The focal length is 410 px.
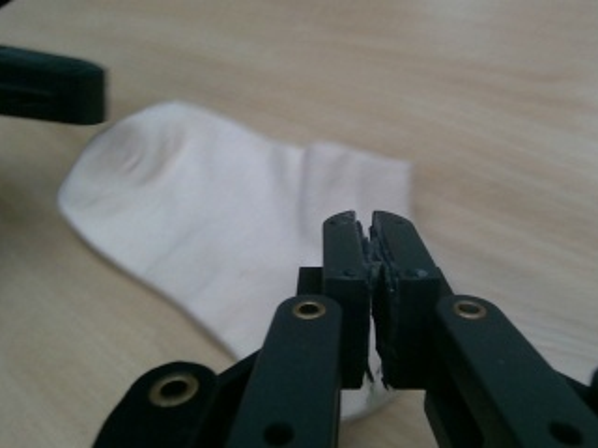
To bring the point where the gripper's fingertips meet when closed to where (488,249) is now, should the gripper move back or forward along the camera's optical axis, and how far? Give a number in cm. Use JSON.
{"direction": "forward", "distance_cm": 3.4}

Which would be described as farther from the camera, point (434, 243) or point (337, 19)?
point (337, 19)

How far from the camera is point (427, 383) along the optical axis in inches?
3.02

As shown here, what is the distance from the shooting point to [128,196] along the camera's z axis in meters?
0.207

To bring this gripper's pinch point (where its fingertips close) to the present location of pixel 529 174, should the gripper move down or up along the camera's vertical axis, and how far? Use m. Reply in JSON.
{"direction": "up", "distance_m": 0.027}

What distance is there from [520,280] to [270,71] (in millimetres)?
179

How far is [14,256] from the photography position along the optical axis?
21.0 centimetres

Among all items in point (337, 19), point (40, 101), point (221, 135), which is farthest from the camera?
point (337, 19)

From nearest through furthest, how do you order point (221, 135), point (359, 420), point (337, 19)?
1. point (359, 420)
2. point (221, 135)
3. point (337, 19)

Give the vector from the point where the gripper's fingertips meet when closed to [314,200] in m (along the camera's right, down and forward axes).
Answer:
(-0.011, -0.016, 0.064)

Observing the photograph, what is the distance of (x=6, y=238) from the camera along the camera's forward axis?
0.219 m

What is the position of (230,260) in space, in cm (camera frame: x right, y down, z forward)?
(-2.8, 1.5, 17.1)

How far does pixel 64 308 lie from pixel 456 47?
229 millimetres

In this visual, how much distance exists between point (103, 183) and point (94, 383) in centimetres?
10.3

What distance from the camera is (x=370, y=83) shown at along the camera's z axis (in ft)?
0.700

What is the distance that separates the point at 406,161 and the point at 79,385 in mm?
159

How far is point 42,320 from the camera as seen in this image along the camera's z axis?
0.600 ft

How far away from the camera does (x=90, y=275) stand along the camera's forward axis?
19.0 cm

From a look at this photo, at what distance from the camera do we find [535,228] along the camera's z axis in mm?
145

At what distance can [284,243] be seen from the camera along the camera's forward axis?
6.60 inches

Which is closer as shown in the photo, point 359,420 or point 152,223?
point 359,420

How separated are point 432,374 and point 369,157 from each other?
0.400 ft

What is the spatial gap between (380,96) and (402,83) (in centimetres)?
1.5

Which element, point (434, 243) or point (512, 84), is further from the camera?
point (512, 84)

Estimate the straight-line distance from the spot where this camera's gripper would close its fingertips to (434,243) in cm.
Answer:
5.3

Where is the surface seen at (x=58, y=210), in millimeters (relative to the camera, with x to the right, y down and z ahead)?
(-124, -7, 221)

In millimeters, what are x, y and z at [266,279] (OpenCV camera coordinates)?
(-12, 22, 160)
